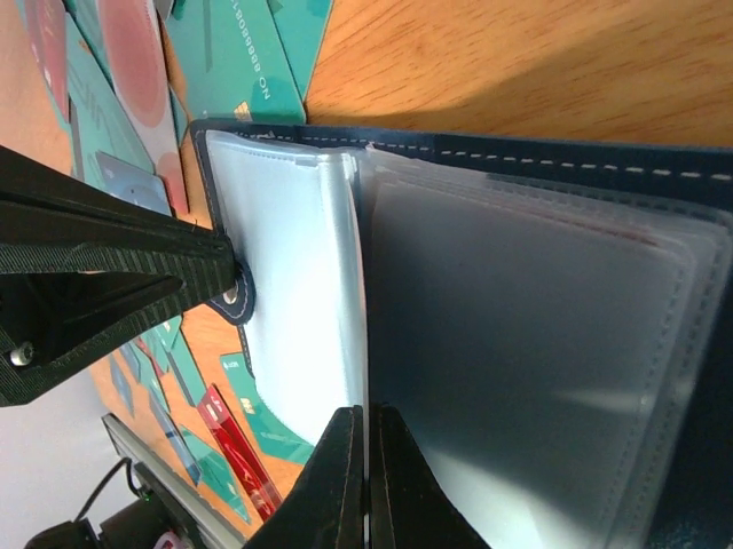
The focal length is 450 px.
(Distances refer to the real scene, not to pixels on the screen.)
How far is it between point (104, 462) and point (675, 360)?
35.51 inches

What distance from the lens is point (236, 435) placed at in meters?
0.246

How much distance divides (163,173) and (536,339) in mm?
168

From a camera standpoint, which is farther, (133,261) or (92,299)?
(92,299)

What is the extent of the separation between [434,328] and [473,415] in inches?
0.77

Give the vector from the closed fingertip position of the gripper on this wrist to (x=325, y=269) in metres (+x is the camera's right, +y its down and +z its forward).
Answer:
(-0.010, -0.034, 0.018)

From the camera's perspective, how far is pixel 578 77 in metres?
0.065

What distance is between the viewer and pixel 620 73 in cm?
6.1

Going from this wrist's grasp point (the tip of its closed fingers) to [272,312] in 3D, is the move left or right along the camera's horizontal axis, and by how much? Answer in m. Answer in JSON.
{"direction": "left", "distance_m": 0.030}

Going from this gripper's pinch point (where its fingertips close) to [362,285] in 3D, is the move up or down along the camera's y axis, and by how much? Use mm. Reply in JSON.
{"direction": "up", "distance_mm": 31}

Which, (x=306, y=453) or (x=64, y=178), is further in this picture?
(x=306, y=453)

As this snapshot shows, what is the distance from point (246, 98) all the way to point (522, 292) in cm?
9.2

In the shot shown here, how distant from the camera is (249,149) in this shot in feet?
0.394

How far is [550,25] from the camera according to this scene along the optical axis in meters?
0.065

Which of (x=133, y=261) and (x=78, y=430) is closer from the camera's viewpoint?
(x=133, y=261)

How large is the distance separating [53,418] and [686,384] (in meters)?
0.866

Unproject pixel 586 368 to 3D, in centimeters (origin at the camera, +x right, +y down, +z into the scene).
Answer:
(3.5, 1.5, 7.1)

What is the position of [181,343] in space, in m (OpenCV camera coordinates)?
(-0.104, 0.042, 0.258)

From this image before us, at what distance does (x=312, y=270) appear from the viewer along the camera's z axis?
0.390 feet

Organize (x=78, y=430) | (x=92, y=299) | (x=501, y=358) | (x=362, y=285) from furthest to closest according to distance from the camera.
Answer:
(x=78, y=430), (x=92, y=299), (x=362, y=285), (x=501, y=358)

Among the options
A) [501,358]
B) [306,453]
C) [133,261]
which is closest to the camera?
[501,358]

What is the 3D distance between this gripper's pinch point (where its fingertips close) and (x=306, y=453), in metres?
0.101

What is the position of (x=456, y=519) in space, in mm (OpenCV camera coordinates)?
(11, 30, 54)

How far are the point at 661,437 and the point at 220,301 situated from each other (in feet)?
0.454

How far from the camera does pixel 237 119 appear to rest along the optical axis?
0.132 metres

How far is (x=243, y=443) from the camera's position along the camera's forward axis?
0.242 meters

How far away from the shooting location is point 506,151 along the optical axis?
7.4cm
